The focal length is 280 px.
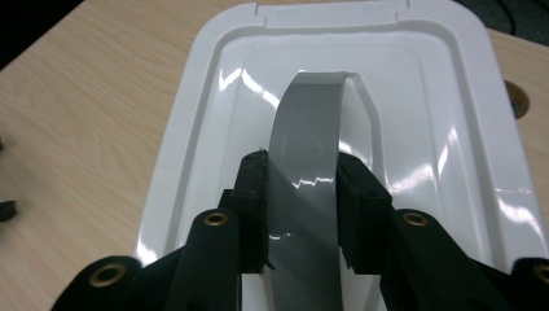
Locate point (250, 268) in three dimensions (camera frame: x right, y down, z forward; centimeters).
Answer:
(-0.7, 3.2, 7.9)

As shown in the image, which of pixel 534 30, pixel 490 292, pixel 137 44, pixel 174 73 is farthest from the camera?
pixel 534 30

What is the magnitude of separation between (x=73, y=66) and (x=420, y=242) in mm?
457

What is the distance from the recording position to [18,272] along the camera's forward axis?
0.891 ft

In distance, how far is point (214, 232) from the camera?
66mm

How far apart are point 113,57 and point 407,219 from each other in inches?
16.37

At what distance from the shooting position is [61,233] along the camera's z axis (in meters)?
0.28

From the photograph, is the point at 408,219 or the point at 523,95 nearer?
the point at 408,219

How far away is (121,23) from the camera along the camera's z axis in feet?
1.30

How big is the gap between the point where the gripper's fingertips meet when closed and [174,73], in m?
0.29

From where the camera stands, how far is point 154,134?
315 millimetres

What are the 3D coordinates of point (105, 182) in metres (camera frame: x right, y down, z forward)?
(-0.180, 0.029, 0.299)

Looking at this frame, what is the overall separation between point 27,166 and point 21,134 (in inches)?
2.00

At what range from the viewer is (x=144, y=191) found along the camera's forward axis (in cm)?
28.9

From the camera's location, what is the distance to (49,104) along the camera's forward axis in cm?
35.5

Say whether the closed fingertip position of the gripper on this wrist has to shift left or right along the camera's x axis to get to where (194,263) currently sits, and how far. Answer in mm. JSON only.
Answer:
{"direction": "left", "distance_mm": 25}

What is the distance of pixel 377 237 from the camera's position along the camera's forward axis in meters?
0.08

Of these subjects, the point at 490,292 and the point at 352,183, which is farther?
the point at 352,183

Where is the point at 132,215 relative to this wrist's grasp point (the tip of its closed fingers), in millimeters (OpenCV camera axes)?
(-150, 54, 168)

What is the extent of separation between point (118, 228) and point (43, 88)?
23.8 centimetres

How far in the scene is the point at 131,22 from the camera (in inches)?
15.53

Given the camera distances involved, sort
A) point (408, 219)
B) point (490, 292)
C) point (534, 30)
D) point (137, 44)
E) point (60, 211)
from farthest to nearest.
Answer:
point (534, 30) > point (137, 44) > point (60, 211) > point (408, 219) > point (490, 292)

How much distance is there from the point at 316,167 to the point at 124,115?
30.7 cm

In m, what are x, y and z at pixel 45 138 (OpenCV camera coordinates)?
(-0.273, -0.021, 0.334)

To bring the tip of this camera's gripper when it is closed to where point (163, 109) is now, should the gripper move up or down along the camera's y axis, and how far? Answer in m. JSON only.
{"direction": "up", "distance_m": 0.060}

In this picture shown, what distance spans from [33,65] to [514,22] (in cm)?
146.6

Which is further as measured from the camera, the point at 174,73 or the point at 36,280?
the point at 174,73
